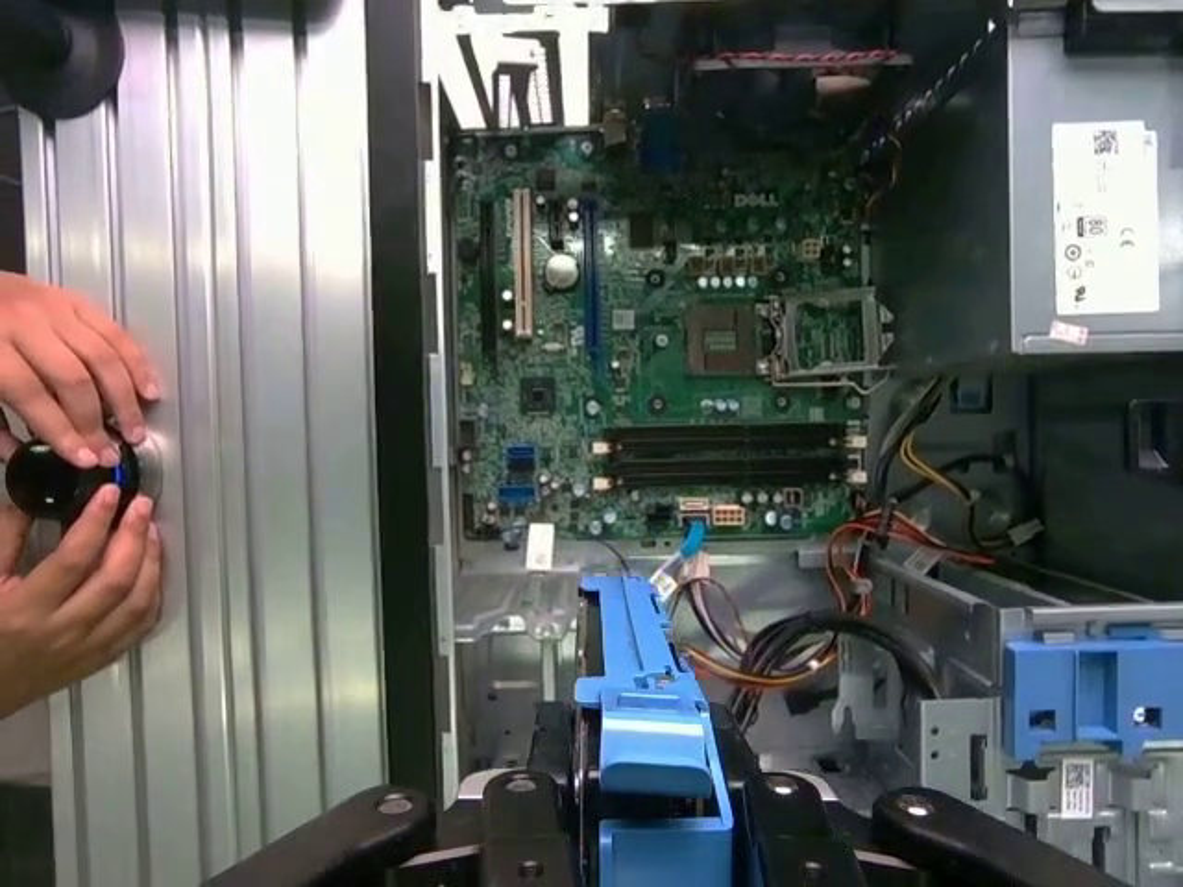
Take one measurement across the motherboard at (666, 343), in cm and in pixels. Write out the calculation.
Actual size ≈ 22.3 cm
Edge pixels: (666, 165), (666, 536)
Apparent size = 536 - 165 = 371 px
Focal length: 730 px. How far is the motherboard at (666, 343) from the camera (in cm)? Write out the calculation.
Depth = focal length * actual size / apparent size = 730 * 22.3 / 371 = 43.9 cm
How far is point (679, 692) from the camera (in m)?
0.137
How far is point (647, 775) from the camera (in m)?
0.111
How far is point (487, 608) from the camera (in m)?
0.346
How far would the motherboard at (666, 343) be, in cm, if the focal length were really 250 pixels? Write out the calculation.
Depth = focal length * actual size / apparent size = 250 * 22.3 / 371 = 15.0 cm
